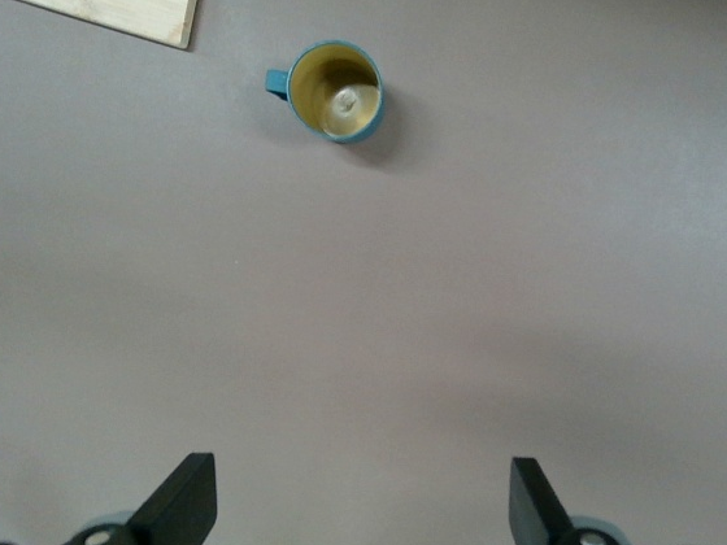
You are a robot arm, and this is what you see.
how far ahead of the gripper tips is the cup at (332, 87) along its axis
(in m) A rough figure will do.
Something like 0.38 m.

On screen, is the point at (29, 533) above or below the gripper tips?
In the camera image, the point at (29, 533) is below the gripper tips.

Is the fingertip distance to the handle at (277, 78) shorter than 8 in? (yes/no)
No

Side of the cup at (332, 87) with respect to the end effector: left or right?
Left, I think.

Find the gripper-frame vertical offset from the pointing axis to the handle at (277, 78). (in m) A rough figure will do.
Move the gripper 0.21 m up.

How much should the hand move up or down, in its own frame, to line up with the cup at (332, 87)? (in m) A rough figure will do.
You'd move 0.22 m up.

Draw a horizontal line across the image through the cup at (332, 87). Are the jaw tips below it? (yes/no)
Yes.

